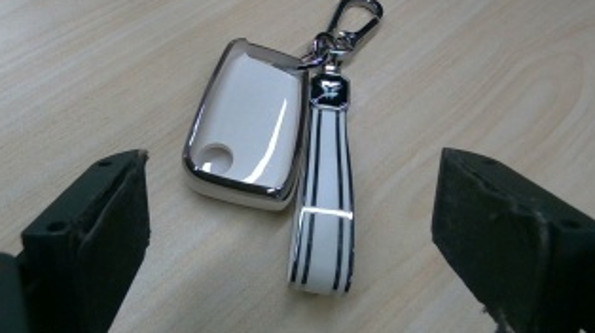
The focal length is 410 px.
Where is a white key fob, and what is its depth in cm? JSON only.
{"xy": [241, 156], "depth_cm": 14.6}
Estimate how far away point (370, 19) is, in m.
0.200
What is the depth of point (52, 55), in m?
0.179
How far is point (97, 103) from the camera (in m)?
0.167
